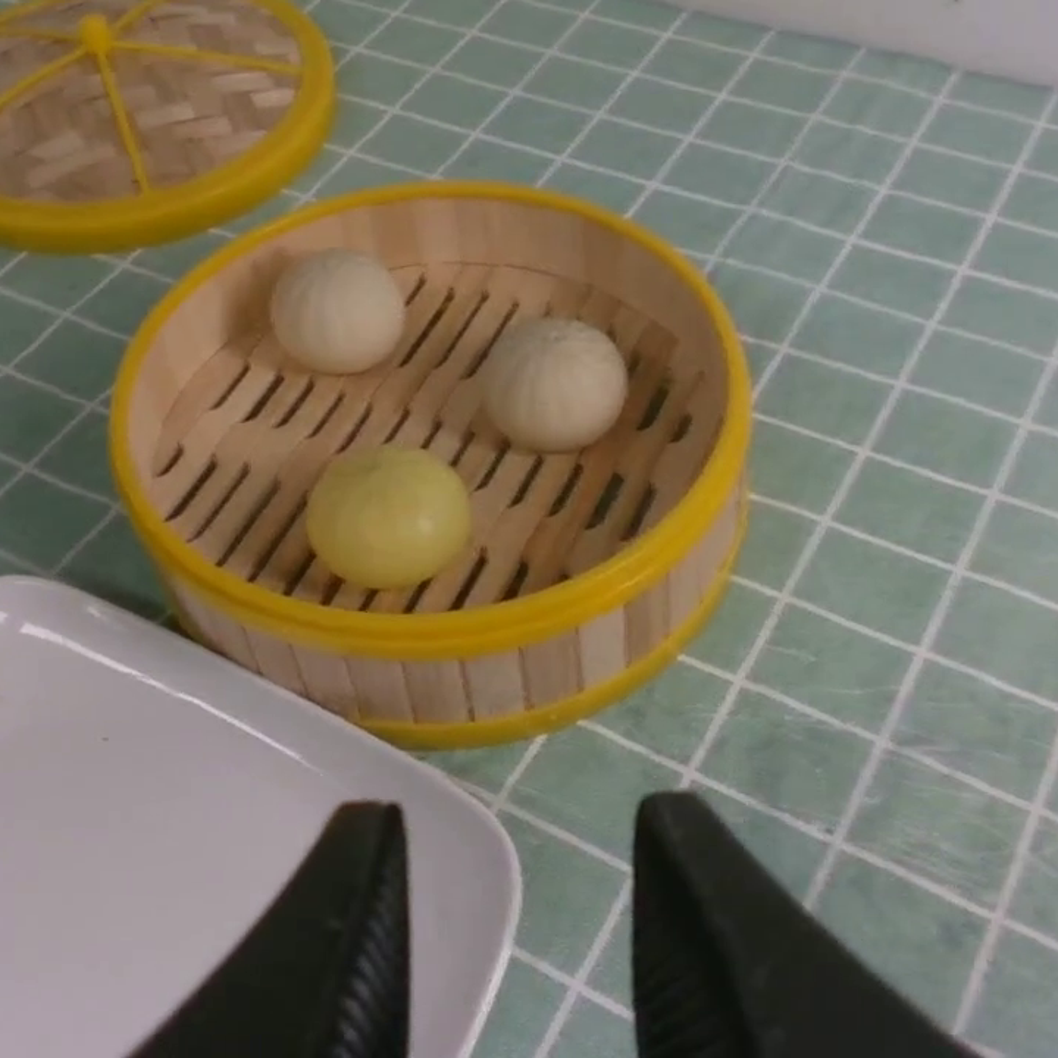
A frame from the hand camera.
I'm about to grab the basket at [473, 659]. How wide is it? No need to be exact. Don't use digits.

two hundred nine millimetres

Camera-to-basket at [473, 659] range? No need to be exact. Don't use digits.

four hundred one millimetres

